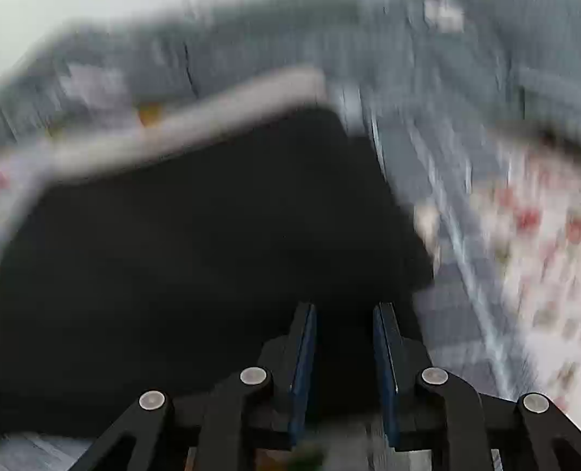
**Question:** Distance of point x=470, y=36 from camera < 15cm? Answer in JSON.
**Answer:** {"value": false}

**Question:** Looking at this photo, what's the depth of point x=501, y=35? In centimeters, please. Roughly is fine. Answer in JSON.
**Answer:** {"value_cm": 31}

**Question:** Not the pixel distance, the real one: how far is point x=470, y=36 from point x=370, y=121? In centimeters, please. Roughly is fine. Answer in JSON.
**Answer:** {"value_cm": 19}

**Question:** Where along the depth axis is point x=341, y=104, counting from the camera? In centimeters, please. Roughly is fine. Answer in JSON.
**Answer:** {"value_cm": 41}

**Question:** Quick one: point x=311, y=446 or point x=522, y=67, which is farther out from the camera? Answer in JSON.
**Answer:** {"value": "point x=522, y=67"}

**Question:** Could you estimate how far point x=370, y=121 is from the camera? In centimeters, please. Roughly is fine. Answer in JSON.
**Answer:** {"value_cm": 38}

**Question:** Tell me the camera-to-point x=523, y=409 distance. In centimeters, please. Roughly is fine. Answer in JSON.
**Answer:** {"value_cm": 6}

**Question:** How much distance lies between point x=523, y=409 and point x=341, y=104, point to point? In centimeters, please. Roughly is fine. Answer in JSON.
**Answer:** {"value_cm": 42}

